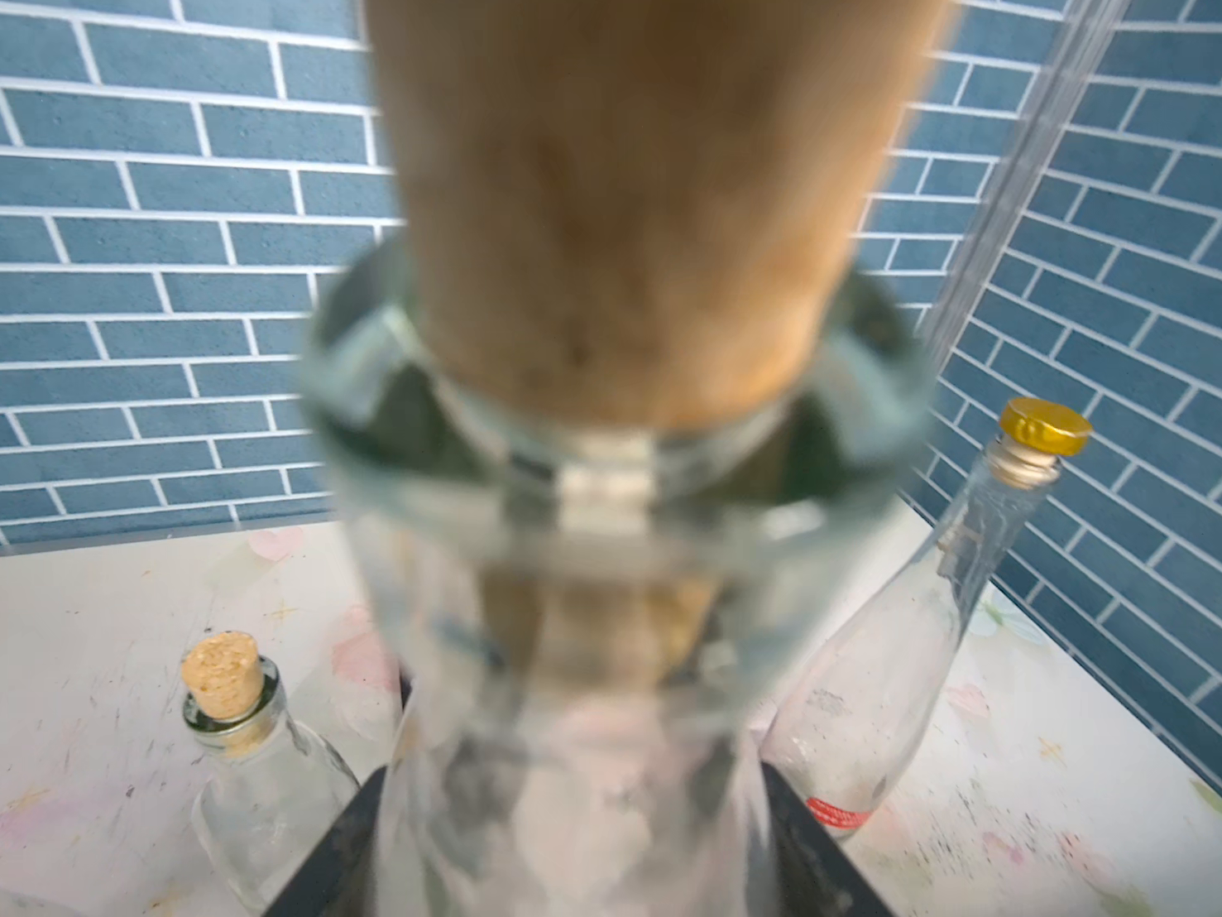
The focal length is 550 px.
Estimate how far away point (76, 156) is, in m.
0.426
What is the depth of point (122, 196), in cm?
44.6
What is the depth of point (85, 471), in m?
0.565
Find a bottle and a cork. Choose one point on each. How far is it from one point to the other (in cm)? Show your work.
Bottle: at (279, 790), depth ≈ 21.2 cm
Cork: at (223, 677), depth ≈ 18.2 cm
Offset in the image plane ≈ 5.2 cm
Depth offset = 21.2 − 18.2 = 3.0 cm
Straight-line distance = √(offset in the image plane² + depth offset²) = √(5.2² + 3.0²) = 6.0 cm
